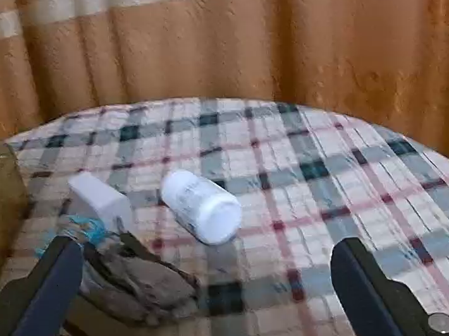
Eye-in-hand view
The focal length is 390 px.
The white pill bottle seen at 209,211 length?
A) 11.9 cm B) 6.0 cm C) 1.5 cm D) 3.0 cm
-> B
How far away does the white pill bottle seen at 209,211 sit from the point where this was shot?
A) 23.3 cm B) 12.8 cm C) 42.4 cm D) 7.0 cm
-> A
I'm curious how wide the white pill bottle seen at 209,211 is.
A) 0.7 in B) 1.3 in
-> B
